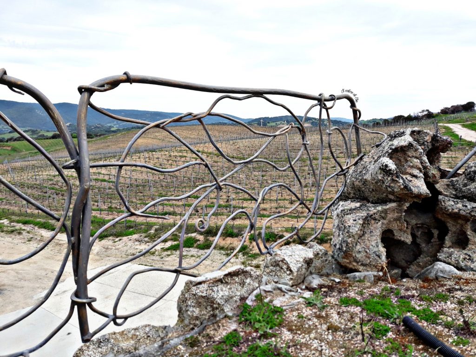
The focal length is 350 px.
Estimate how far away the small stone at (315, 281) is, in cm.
348.3
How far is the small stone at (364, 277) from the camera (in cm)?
360.7
